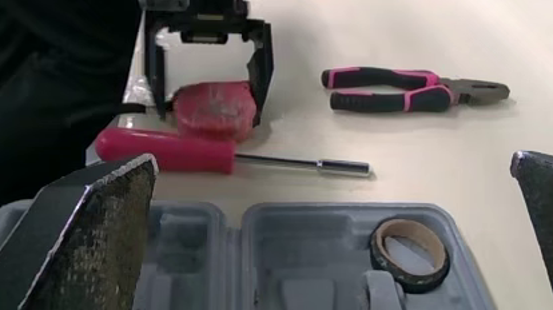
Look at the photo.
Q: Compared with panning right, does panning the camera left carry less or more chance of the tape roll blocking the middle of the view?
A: less
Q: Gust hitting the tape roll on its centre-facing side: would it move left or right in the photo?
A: right
